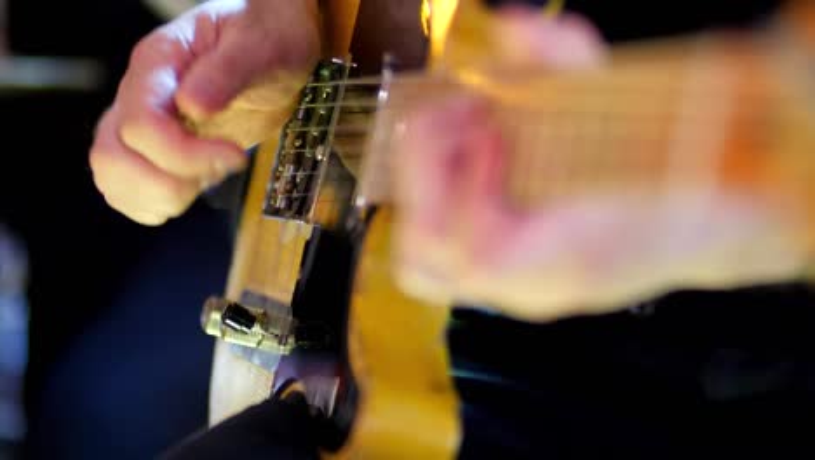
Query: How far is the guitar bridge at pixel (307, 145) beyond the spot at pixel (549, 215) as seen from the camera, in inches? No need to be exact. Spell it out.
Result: Ten inches.
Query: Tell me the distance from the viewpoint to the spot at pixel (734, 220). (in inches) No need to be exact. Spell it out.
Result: Thirteen inches.
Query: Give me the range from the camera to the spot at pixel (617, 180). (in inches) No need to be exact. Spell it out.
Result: Fourteen inches.
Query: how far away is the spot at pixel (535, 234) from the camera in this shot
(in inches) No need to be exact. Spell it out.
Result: Fourteen inches.
